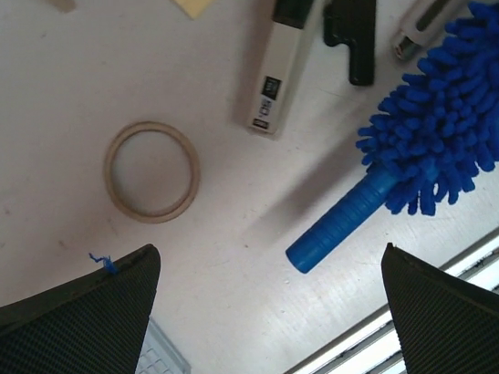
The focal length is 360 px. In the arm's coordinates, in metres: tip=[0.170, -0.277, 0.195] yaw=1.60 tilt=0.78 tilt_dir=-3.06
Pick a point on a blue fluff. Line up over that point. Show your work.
Blue fluff: at (493, 80)
Going straight down, the gripper lands at: (282, 210)
Offset right in the picture ≈ 0.135 m
Offset up in the picture ≈ 0.091 m
Picture right, in the arm's axes = (cos(yaw), sin(yaw)) = (cos(1.60), sin(1.60)) = (-0.029, 1.000)
Picture up, in the arm's axes = (-sin(yaw), cos(yaw)) = (-1.000, -0.029)
Move = offset right × picture right + offset up × picture up = 0.135 × (-0.029, 1.000) + 0.091 × (-1.000, -0.029) = (-0.095, 0.132) m
Target = tip + move = (0.170, -0.277) + (-0.095, 0.132) = (0.075, -0.145) m
Distance to move = √((-0.095)² + 0.132²) = 0.163 m
Lined up already (within 0.02 m)? 0.163 ≥ 0.02, so no
